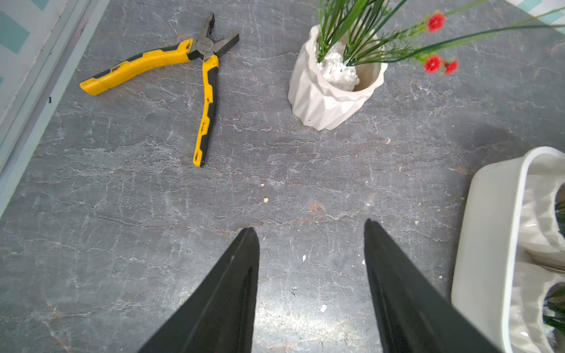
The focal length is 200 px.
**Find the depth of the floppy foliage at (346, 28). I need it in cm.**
I'd say 18 cm.

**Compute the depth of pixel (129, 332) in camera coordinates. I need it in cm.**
Its depth is about 18 cm.

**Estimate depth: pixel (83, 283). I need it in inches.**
Roughly 7 in.

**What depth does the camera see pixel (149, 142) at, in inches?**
9 in, roughly.

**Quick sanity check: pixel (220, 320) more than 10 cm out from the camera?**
No.

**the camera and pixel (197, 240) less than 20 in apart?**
Yes.

